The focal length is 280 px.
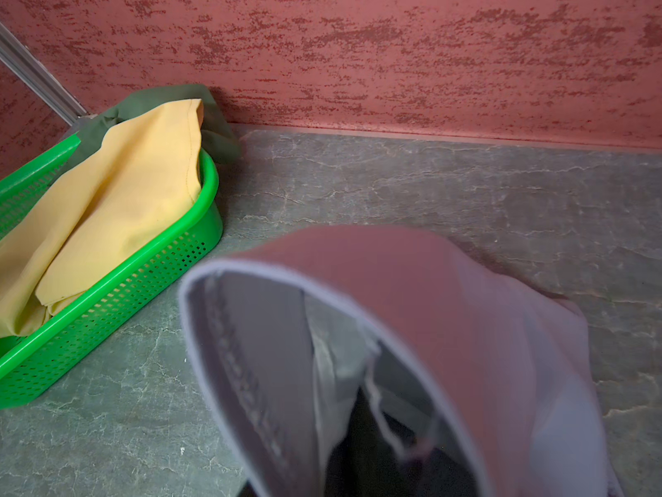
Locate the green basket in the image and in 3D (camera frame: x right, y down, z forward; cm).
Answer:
(99, 309), at (-25.2, 6.2, 29.4)

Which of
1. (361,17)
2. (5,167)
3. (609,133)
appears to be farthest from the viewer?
(5,167)

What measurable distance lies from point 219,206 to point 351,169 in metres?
0.202

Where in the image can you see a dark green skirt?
(154, 97)

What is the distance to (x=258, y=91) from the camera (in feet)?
1.460

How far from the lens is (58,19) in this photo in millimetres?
425

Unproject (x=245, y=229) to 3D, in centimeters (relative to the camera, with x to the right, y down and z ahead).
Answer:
(-11.9, -2.5, 38.3)

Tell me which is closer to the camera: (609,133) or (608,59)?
(608,59)

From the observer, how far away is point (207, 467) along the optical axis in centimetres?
26.4

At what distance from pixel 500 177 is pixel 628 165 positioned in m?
0.139

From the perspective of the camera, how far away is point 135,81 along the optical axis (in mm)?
493

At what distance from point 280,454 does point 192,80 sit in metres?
0.547

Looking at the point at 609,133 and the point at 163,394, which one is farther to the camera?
the point at 609,133

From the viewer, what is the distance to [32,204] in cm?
36.9

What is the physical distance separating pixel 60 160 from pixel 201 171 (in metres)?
0.235

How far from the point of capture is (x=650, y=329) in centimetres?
26.7

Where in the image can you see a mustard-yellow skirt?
[121, 185]

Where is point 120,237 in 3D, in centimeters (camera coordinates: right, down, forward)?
(-24.3, -1.2, 31.0)

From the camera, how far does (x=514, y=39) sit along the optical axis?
305mm

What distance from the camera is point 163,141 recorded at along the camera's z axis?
338 millimetres
